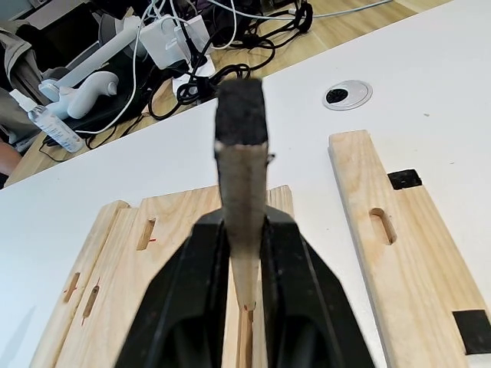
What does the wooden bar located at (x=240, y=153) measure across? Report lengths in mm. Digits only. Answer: 13
